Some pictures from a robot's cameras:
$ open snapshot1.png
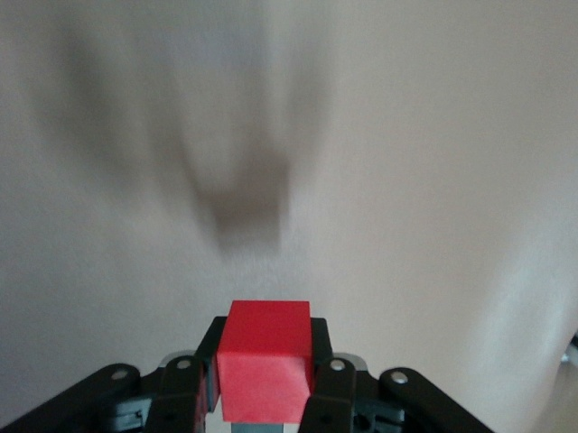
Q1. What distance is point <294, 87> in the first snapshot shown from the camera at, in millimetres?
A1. It's 169 mm away.

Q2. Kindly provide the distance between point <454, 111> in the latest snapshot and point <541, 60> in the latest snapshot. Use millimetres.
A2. Roughly 52 mm.

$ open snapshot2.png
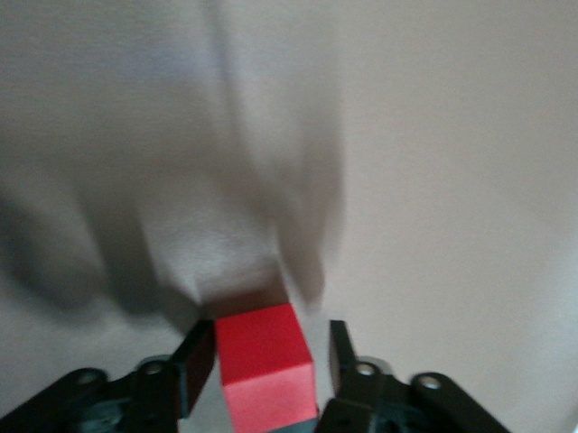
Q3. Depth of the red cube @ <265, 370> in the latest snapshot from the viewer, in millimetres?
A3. Looks like 124 mm.

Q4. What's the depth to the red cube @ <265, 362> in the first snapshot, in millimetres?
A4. The camera is 124 mm from the red cube @ <265, 362> in the first snapshot.

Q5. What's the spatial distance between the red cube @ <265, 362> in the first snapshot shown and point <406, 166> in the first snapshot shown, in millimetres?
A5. approx 134 mm

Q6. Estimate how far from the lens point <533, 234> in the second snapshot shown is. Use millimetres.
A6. Close to 182 mm.

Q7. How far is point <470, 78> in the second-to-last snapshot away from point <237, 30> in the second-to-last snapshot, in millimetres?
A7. It comes to 123 mm.

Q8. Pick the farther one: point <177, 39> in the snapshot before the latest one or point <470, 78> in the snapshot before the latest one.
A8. Point <470, 78> in the snapshot before the latest one sits farther back.

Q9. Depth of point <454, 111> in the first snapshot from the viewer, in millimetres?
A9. Maybe 191 mm.

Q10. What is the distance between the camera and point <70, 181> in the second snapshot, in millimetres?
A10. It's roughly 109 mm from the lens.

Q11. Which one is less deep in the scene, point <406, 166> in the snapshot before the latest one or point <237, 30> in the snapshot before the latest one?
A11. Looks like point <237, 30> in the snapshot before the latest one.

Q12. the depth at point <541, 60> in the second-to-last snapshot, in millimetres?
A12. Roughly 187 mm.

